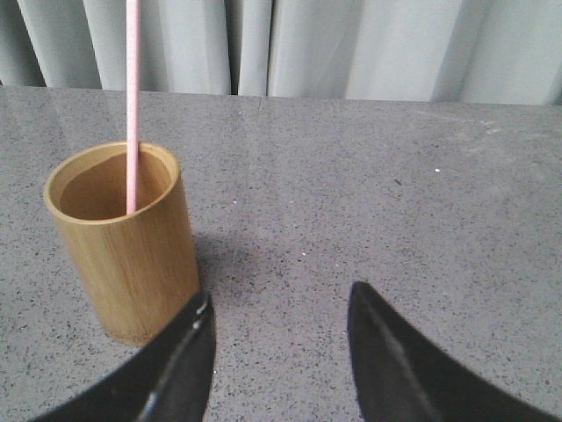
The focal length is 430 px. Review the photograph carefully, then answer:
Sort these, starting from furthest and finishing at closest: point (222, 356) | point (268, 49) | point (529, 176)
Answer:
1. point (268, 49)
2. point (529, 176)
3. point (222, 356)

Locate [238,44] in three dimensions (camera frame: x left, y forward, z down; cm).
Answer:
(5.5, 59.5, -21.4)

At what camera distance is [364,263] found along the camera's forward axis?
0.39 m

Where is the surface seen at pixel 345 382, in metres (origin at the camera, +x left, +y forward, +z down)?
(-0.047, 0.304, 0.127)

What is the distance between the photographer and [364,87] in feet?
2.13

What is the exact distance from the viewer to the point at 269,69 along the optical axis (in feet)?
2.00

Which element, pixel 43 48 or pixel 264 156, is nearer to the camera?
pixel 264 156

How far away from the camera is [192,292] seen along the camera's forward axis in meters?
0.33

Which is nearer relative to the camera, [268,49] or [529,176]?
[529,176]

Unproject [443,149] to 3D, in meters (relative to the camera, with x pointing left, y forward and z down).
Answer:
(-0.201, 0.529, -0.063)

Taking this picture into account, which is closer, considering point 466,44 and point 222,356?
point 222,356

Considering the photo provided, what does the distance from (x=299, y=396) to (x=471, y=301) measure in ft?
0.54

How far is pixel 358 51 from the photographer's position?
0.62m

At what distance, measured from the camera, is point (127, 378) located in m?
0.07

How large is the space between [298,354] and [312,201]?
17.4 centimetres

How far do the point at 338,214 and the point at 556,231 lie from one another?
0.687 ft

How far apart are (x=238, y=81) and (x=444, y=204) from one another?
34.1cm

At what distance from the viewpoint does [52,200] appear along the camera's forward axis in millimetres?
251

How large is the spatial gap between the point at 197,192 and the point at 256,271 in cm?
12.5

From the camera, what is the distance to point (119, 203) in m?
0.32

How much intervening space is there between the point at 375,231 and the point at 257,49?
0.31m

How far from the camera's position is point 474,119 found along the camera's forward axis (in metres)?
0.58

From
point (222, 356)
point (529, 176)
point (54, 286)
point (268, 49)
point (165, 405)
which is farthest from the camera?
point (268, 49)
